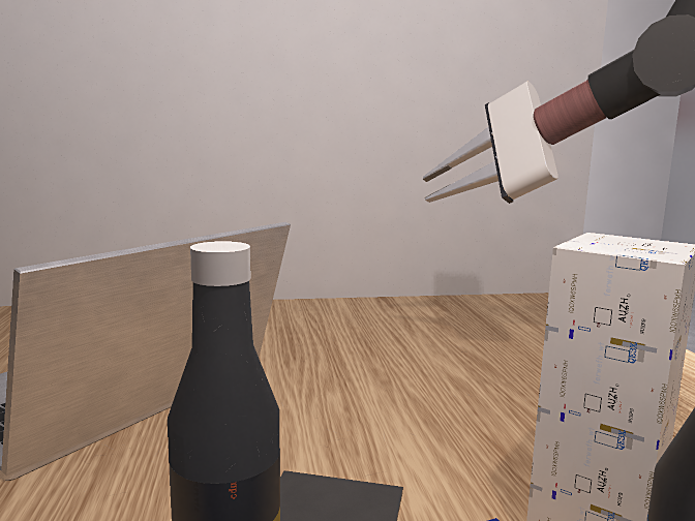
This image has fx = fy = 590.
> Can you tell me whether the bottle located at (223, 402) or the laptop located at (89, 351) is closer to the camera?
the bottle
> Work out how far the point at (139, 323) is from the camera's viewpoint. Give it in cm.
53.5 centimetres
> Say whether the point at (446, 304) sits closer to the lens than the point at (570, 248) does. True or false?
false
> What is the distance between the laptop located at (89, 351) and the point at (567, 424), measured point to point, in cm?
38.4 centimetres
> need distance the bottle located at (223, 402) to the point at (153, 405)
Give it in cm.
34.4 centimetres
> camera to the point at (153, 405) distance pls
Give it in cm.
60.1 centimetres
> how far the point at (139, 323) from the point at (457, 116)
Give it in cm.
69.4 centimetres
